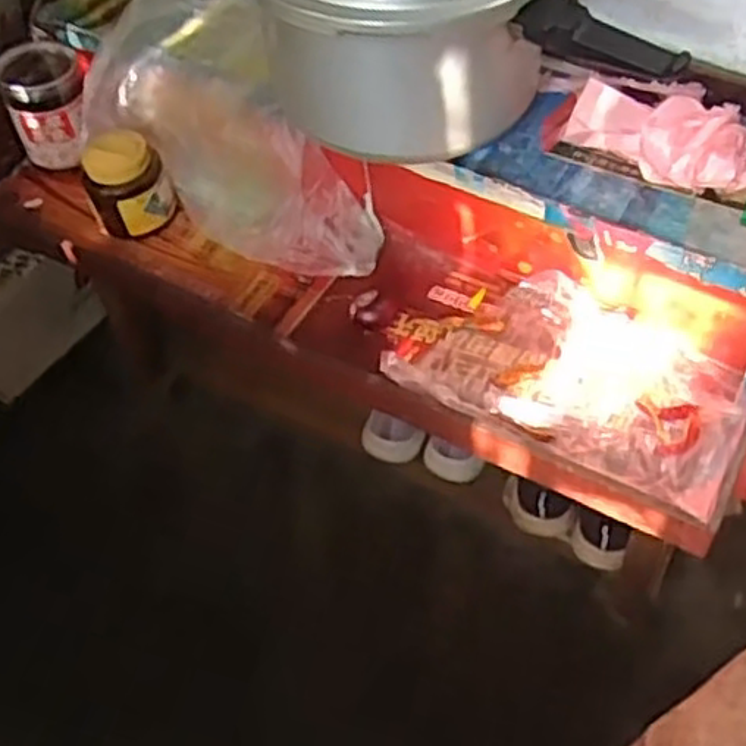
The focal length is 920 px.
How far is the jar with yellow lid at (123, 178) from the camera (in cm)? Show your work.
Edge pixels: (105, 132), (149, 236)
Physical size ≈ 11.9 cm
Apparent size = sqrt((149 - 105)^2 + (236 - 132)^2) = 113 px
Distance = focal length * physical size / apparent size = 920 * 11.9 / 113 = 96.9 cm
